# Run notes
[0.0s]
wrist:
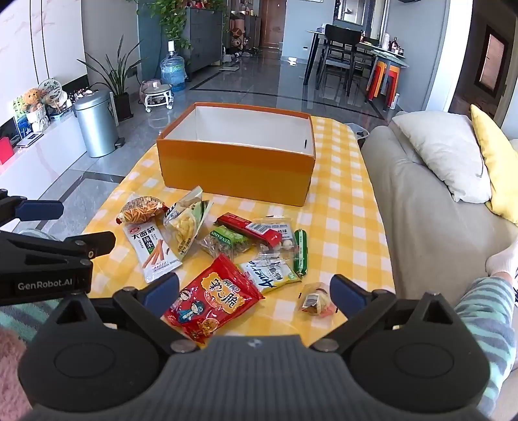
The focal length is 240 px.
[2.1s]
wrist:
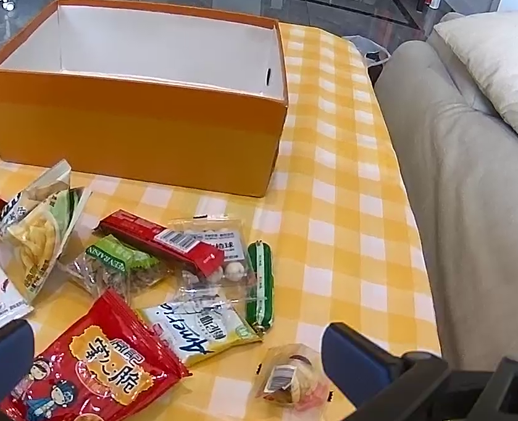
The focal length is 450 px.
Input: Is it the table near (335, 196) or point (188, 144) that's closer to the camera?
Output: point (188, 144)
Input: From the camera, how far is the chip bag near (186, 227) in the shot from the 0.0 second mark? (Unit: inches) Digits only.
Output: 14.1
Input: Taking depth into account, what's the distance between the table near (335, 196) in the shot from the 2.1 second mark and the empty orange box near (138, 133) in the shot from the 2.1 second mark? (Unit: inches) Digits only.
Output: 8.8
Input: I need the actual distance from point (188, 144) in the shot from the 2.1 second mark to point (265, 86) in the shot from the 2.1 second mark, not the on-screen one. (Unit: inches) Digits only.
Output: 8.5
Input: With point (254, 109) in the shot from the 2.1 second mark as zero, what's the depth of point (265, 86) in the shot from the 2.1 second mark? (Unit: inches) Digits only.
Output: 7.9
